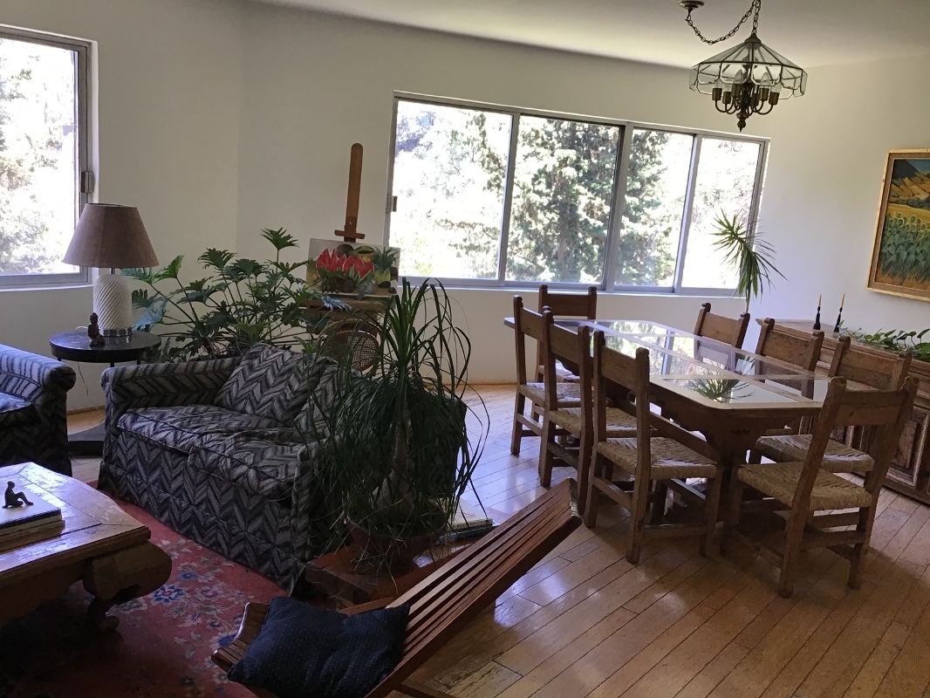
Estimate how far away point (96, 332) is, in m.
4.59
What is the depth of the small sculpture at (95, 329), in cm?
463.4
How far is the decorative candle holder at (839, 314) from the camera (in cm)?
583.8
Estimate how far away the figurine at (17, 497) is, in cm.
266.2
